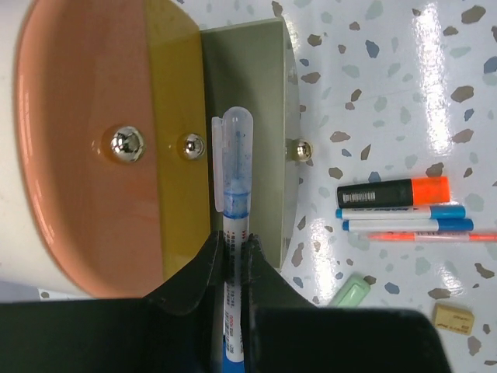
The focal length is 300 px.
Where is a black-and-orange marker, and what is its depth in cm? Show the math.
Location: (393, 191)
Edges: (392, 180), (394, 208)
Span in pixels = √((394 − 392)² + (208 − 180)²) = 28 px
Physical span ≈ 2.8 cm
Depth = focal length × physical span ÷ span in pixels = 300 × 2.8 ÷ 28 = 30.0 cm
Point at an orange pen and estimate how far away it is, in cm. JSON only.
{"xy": [435, 235], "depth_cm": 30.4}
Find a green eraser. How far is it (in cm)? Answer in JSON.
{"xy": [353, 288], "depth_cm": 33.9}
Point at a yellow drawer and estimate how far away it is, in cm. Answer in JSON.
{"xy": [175, 93], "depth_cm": 23.0}
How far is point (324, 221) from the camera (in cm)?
34.6
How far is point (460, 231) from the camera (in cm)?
29.7
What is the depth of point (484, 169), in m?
0.29
